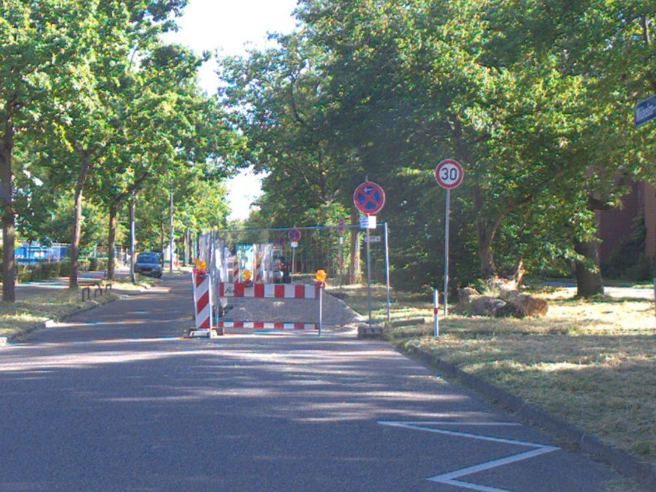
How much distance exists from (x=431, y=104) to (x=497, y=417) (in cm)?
1887

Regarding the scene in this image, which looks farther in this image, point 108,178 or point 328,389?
point 108,178

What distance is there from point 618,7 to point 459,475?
18083 millimetres

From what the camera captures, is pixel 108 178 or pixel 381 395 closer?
pixel 381 395

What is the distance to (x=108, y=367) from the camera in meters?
17.2

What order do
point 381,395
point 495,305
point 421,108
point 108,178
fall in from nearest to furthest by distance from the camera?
point 381,395 < point 495,305 < point 421,108 < point 108,178

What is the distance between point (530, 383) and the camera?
1348 centimetres

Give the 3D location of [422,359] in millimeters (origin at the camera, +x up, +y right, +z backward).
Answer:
(-1643, 1418, -18625)

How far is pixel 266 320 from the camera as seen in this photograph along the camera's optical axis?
94.1 ft

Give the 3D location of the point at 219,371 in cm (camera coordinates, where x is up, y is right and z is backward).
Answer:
(-160, -145, -1617)

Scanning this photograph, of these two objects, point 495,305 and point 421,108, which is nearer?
point 495,305

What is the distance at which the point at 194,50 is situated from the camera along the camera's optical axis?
4609 centimetres

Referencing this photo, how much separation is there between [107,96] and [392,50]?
7.92 meters

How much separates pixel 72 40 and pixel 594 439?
22011 mm

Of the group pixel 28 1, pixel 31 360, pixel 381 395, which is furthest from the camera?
pixel 28 1

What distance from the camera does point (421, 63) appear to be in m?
30.6

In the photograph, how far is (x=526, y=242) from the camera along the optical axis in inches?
1482

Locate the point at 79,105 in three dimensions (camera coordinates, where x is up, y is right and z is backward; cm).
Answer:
(340, -632, -3065)

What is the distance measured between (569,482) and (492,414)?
3.67 m

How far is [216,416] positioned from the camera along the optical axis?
11.7 meters

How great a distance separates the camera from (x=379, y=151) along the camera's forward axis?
33.7 m

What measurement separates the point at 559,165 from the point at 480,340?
12.9 meters

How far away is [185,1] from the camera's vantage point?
3238cm
